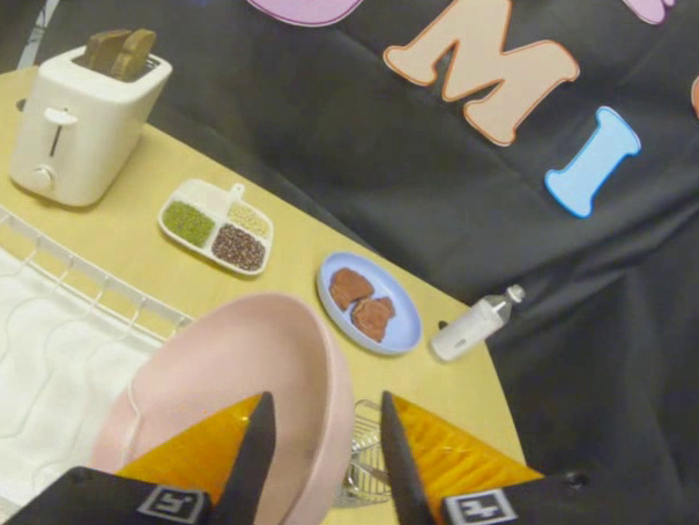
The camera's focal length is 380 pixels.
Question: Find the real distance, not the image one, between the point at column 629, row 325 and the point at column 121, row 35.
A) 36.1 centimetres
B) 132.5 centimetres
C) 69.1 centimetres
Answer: B)

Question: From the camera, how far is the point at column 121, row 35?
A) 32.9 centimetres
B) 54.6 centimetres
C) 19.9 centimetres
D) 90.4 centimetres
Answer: A)

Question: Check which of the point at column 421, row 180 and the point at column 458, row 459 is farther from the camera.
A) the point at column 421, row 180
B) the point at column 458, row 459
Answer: A)

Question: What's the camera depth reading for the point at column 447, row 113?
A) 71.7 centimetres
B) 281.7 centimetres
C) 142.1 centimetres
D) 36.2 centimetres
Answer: A)

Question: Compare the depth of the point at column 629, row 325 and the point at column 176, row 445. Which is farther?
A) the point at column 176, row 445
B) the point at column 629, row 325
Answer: B)

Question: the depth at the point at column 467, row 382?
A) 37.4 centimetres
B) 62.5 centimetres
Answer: B)

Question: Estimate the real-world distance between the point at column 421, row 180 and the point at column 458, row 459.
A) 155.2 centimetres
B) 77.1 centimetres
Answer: B)

